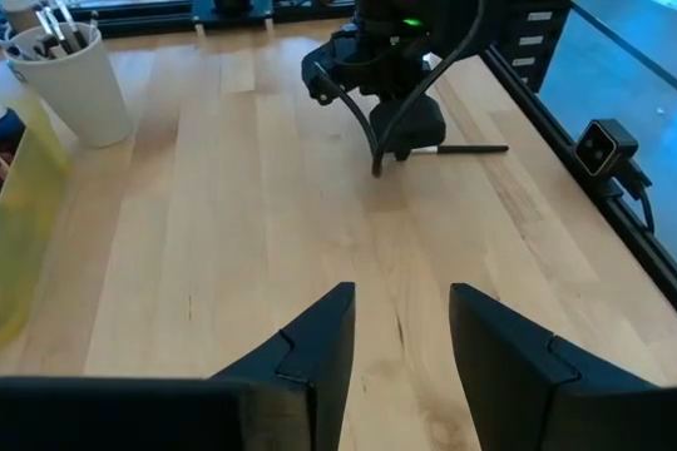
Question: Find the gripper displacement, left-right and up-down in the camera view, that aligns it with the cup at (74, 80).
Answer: Left: 294 mm; up: 58 mm.

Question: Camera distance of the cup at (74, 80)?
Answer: 392 mm.

